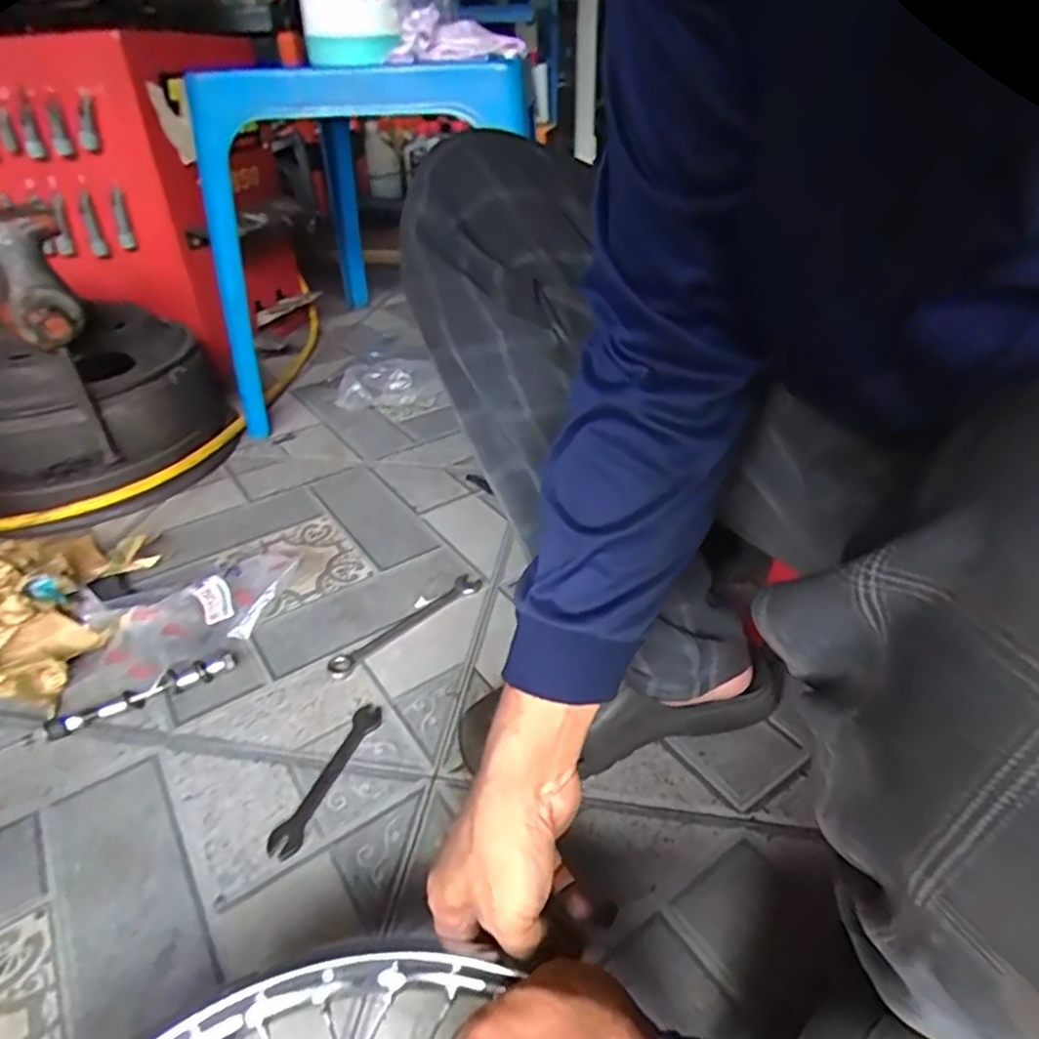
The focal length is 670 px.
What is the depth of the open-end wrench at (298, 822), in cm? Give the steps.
Edges: (374, 705), (274, 857)
True size across the line of sight ≈ 15.3 cm
Size in the image = √((374 − 274)² + (857 − 705)²) = 182 px
Distance from the camera = focal length × true size ÷ size in the image = 670 × 15.3 ÷ 182 = 56.3 cm
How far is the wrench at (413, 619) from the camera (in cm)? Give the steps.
Edges: (330, 674), (478, 578)
True size across the line of sight ≈ 18.7 cm
Size in the image = √((478 − 330)² + (674 − 578)²) = 176 px
Distance from the camera = focal length × true size ÷ size in the image = 670 × 18.7 ÷ 176 = 71.2 cm
